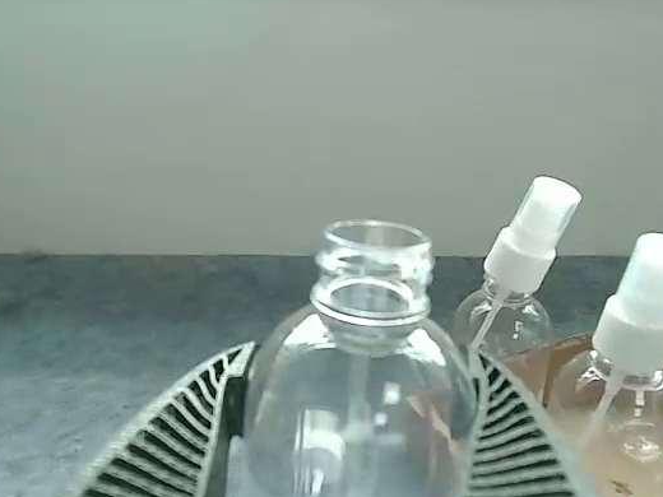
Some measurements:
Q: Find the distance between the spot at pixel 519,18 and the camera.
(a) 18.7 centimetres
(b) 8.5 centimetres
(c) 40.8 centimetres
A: (c) 40.8 centimetres
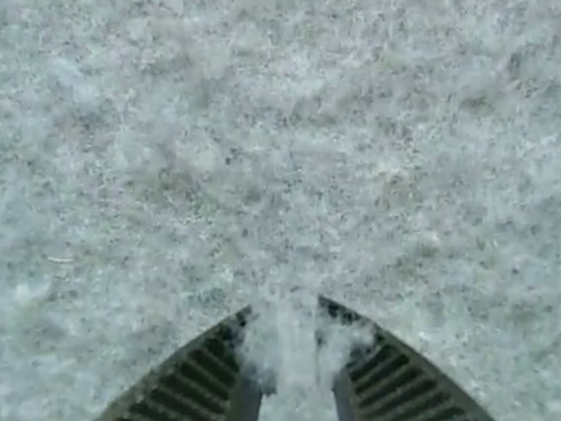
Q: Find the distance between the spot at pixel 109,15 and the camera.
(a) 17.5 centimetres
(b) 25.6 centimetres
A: (a) 17.5 centimetres
